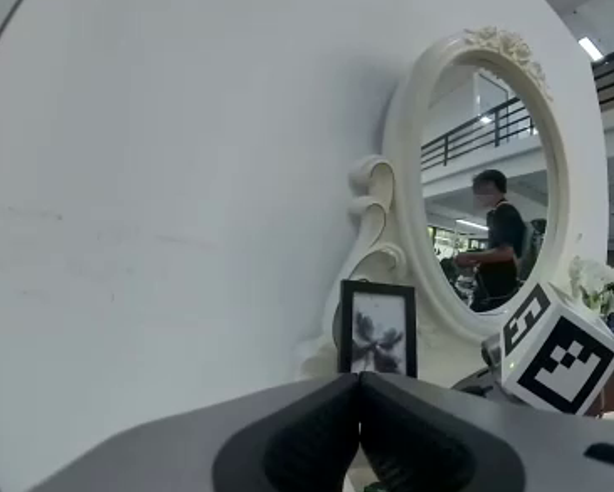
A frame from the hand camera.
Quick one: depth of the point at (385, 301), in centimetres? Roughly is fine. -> About 34cm.
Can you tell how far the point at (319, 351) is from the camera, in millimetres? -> About 350mm.
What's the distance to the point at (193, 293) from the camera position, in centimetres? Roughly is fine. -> About 38cm.
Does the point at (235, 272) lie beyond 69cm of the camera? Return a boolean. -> False
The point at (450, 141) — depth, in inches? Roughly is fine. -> About 17in.
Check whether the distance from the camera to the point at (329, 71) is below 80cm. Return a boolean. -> True
